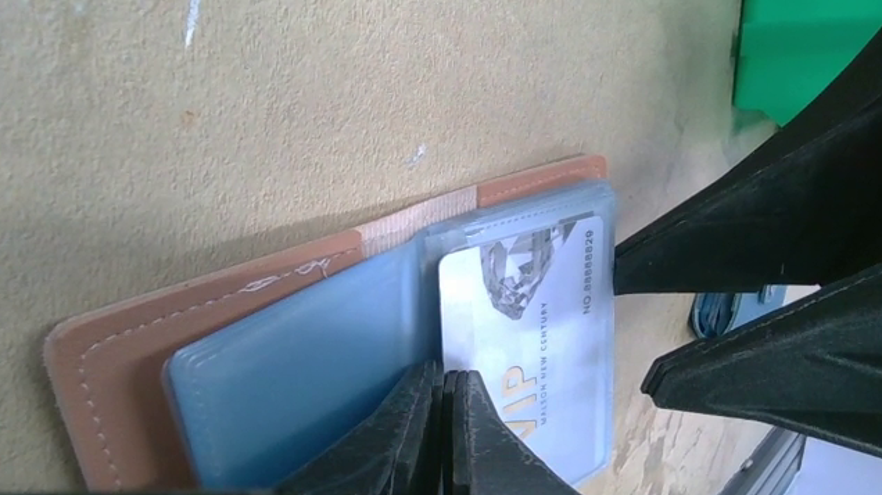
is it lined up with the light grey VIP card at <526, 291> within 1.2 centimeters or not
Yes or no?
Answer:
No.
